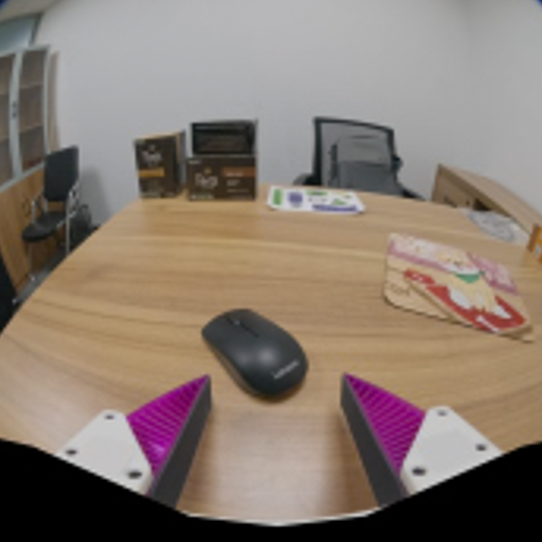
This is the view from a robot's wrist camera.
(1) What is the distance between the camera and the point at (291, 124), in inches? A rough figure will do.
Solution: About 60 inches
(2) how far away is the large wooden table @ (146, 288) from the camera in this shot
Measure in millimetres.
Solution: About 325 millimetres
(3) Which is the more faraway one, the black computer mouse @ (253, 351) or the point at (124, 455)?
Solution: The black computer mouse @ (253, 351)
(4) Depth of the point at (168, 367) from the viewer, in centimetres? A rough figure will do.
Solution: About 23 centimetres
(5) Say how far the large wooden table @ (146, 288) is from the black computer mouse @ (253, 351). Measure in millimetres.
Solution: About 184 millimetres
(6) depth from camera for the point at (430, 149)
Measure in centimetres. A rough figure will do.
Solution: About 149 centimetres
